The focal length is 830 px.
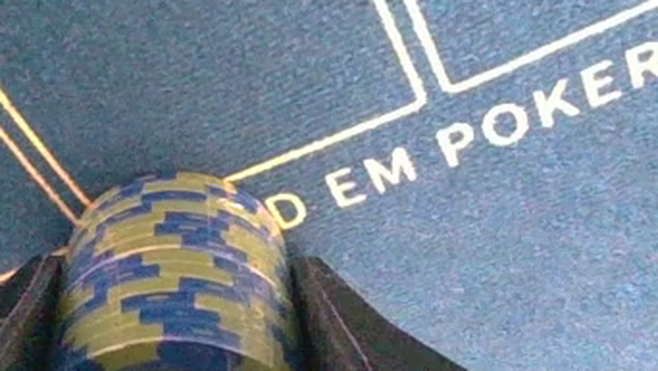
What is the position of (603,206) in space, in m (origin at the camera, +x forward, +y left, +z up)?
(0.157, -0.048, -0.004)

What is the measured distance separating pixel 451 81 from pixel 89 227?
0.207 feet

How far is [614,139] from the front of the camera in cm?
14.8

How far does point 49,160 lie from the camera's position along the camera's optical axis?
0.133m

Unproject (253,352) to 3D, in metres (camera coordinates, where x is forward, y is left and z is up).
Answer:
(0.108, 0.010, -0.022)

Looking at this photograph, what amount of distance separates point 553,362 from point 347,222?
62mm

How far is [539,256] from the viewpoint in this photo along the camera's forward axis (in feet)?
0.534

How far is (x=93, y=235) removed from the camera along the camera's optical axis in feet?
0.424

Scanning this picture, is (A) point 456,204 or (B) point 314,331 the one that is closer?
(B) point 314,331

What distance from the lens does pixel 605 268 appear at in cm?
16.7

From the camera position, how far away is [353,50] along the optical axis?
12.9 centimetres

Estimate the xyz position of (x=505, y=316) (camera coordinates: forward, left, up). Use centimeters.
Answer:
(17.2, -3.4, -2.6)

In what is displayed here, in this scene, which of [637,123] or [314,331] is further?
[637,123]

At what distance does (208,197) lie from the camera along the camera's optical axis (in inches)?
5.34

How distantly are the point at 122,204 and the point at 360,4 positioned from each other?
0.163 feet

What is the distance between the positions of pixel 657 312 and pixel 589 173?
4.2 cm

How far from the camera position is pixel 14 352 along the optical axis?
8.9cm

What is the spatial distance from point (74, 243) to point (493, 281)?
0.080 metres

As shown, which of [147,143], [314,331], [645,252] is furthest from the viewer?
[645,252]

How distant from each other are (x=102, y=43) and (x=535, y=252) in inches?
3.51

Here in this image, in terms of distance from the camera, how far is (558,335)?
0.178 meters

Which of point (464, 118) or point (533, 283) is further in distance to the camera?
point (533, 283)

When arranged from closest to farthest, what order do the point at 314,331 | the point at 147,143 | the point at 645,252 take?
the point at 314,331
the point at 147,143
the point at 645,252
